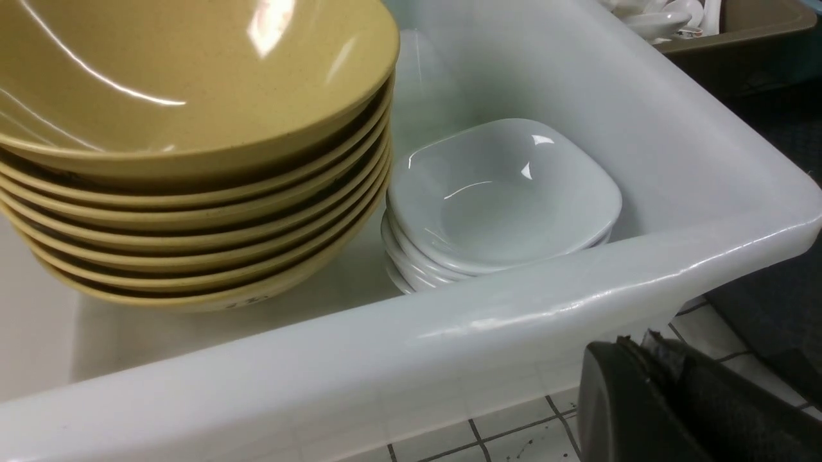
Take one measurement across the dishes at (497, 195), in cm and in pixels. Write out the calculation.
True size ≈ 12.2 cm
Edge pixels: (397, 222), (601, 168)
Size in pixels = √((601 − 397)² + (222 − 168)²) = 211 px
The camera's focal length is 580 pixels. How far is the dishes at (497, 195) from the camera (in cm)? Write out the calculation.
Distance = focal length × true size ÷ size in pixels = 580 × 12.2 ÷ 211 = 33.5 cm
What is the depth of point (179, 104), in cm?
34.2
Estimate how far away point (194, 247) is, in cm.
25.5
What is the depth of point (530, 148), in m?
0.364
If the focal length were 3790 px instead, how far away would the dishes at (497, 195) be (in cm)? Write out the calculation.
Distance = focal length × true size ÷ size in pixels = 3790 × 12.2 ÷ 211 = 219.1 cm
